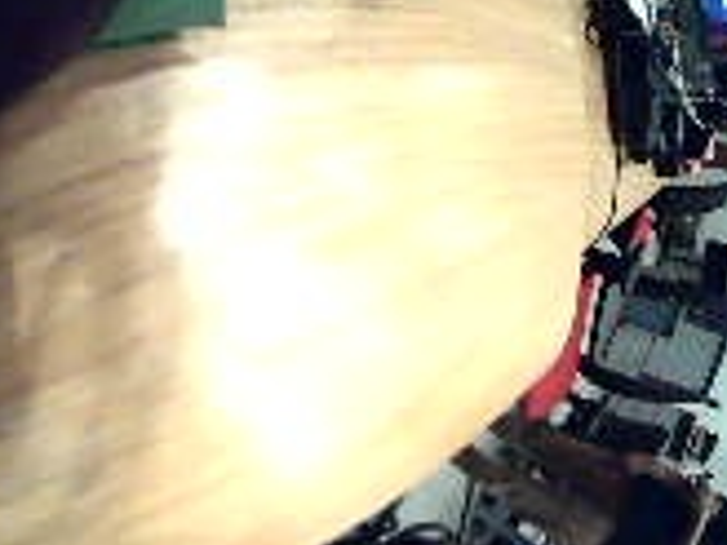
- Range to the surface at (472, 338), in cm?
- 14.7 cm
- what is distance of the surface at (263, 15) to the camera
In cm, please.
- 6.4 cm
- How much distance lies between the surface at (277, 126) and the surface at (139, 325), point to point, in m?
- 0.058 m
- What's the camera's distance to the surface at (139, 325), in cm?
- 6.7 cm
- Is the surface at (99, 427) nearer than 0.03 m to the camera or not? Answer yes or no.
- No
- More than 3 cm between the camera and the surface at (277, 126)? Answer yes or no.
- Yes
